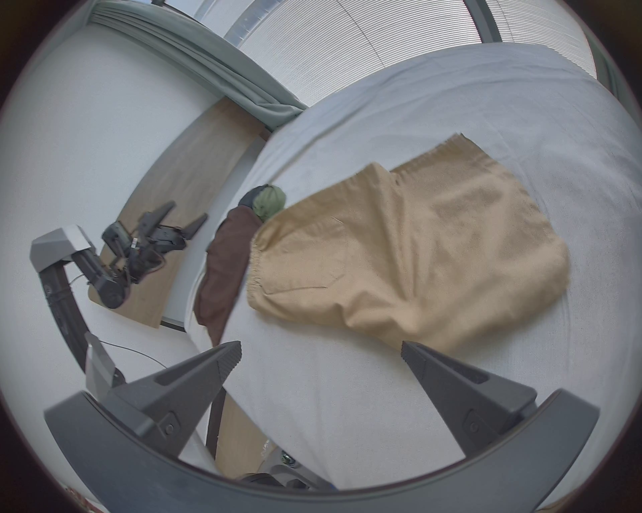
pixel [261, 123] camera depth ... 42.6 in
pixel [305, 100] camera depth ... 36.9 in
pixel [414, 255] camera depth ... 7.6 in
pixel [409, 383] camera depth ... 5.5 in
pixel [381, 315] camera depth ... 6.6 in
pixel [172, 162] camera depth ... 26.6 in
